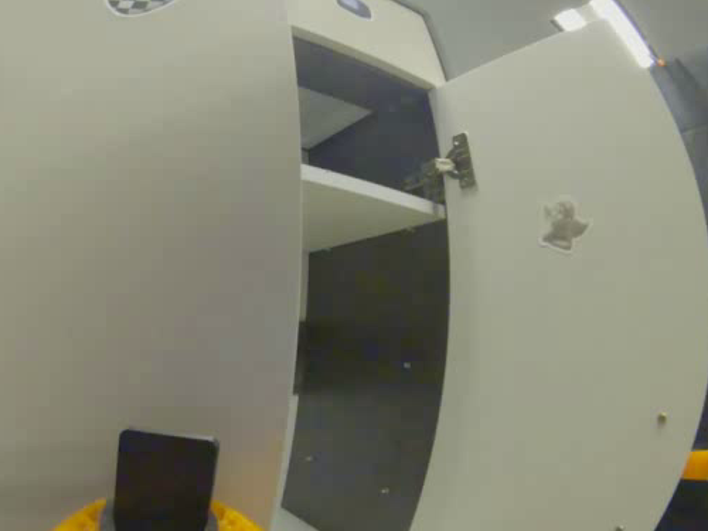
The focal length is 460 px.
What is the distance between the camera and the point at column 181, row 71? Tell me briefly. The camera is separated from the point at column 181, row 71 by 16.1 centimetres.
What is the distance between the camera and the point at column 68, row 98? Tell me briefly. The camera is separated from the point at column 68, row 98 by 14.8 centimetres.
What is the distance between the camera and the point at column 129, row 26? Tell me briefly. The camera is separated from the point at column 129, row 26 by 16.0 centimetres.
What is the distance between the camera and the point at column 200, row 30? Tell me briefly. The camera is separated from the point at column 200, row 30 by 16.7 centimetres.
